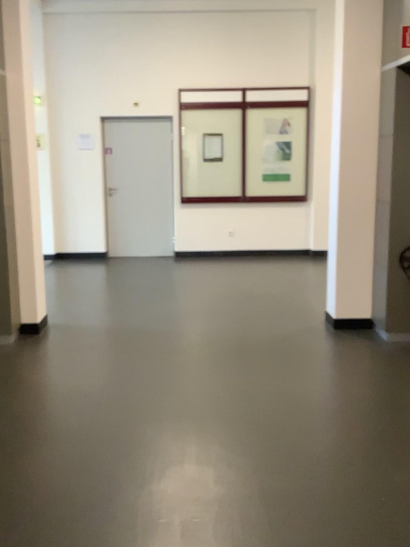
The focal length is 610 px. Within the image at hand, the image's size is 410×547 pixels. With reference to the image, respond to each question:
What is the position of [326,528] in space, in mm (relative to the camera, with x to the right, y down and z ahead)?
(478, 1001, 2447)

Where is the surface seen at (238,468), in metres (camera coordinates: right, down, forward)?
(0.16, 0.91, 2.89)

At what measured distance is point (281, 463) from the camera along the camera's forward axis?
9.68ft

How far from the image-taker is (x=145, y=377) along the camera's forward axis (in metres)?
4.06

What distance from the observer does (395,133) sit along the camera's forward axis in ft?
14.9

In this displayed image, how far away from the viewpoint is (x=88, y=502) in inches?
103

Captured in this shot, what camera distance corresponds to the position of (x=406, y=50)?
13.3 ft

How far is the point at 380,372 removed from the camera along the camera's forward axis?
4166 millimetres

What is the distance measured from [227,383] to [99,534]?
66.4 inches

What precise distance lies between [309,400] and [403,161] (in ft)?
6.63

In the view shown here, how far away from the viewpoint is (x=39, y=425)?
3338 mm

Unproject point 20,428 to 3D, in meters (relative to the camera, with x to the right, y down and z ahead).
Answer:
(-1.00, 0.84, 3.30)

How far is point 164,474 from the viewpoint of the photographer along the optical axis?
284 cm

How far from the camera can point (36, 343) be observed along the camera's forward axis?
15.6 ft
